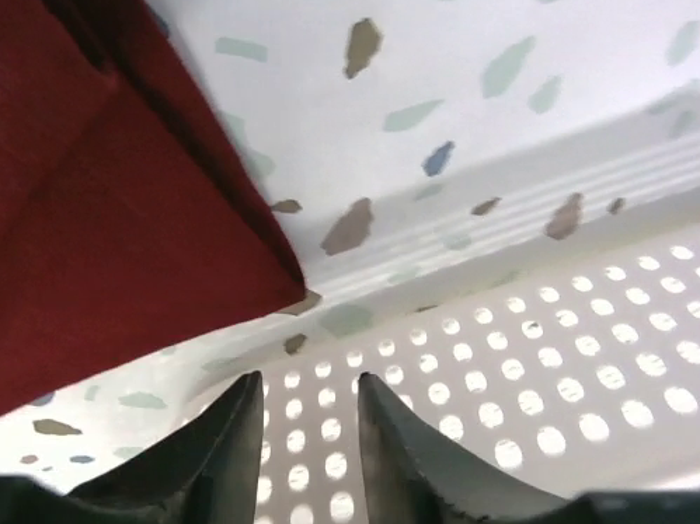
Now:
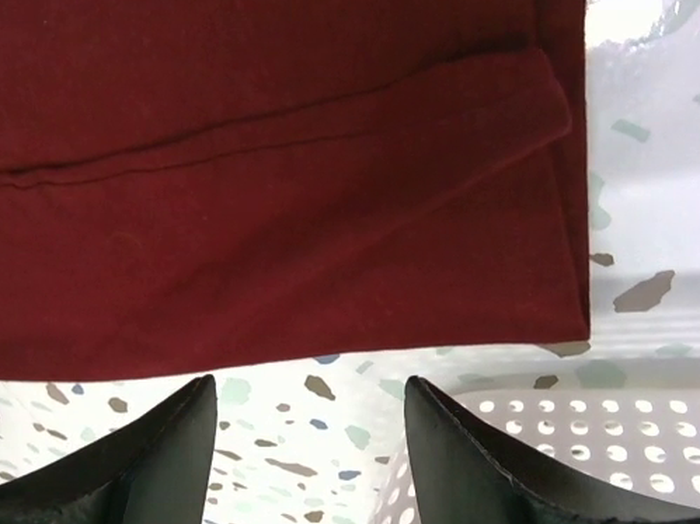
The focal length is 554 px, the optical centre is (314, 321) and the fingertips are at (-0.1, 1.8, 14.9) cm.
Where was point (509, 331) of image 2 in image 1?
[221, 314]
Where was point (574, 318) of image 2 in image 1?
[281, 280]
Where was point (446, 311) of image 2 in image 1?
[137, 317]
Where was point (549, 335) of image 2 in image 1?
[264, 306]
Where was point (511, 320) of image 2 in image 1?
[215, 302]
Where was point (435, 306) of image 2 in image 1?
[120, 315]
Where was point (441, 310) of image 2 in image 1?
[129, 317]
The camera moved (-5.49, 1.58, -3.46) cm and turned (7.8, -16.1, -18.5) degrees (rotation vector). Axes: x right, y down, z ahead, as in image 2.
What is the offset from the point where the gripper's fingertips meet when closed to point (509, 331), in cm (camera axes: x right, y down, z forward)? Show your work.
In image 1: (221, 314)
Lens distortion: small
Without the rotation = (221, 314) rotated by (-7.8, 16.1, 18.5) degrees = (370, 385)
Disparity in x = 370 − 509 = -139 px
Pixels from centre = 370 − 314 = 56 px
Depth = (focal length × move right − pixels from centre × move ahead) / disparity = (554 × (-5.49) − 56 × (-3.46)) / (-139) = (-3041.46 − (-193.76)) / (-139) = -2847.7 / (-139) = 20.5 cm
Right of the camera = (x − centre x) × depth / focal length = (509 − 314) × 20.5 / 554 = 7.2 cm
Down from the camera = (y − centre y) × depth / focal length = (331 − 321) × 20.5 / 554 = 0.4 cm
Offset = (right, down, depth) − fingertips = (7.2, 0.4, 20.5) − (-0.1, 1.8, 14.9) = (7.3, -1.4, 5.6) cm
Is that point where the fingertips would close? no
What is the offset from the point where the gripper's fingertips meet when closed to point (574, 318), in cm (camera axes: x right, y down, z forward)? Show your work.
In image 1: (281, 280)
Lens distortion: small
Without the rotation = (281, 280) rotated by (-7.8, 16.1, 18.5) degrees = (439, 372)
Disparity in x = 439 − 574 = -135 px
Pixels from centre = 439 − 314 = 125 px
Depth = (focal length × move right − pixels from centre × move ahead) / disparity = (554 × (-5.49) − 125 × (-3.46)) / (-135) = (-3041.46 − (-432.5)) / (-135) = -2608.96 / (-135) = 19.3 cm
Right of the camera = (x − centre x) × depth / focal length = (574 − 314) × 19.3 / 554 = 9.1 cm
Down from the camera = (y − centre y) × depth / focal length = (318 − 321) × 19.3 / 554 = -0.1 cm
Offset = (right, down, depth) − fingertips = (9.1, -0.1, 19.3) − (-0.1, 1.8, 14.9) = (9.2, -1.9, 4.4) cm
Is that point where the fingertips would close? no
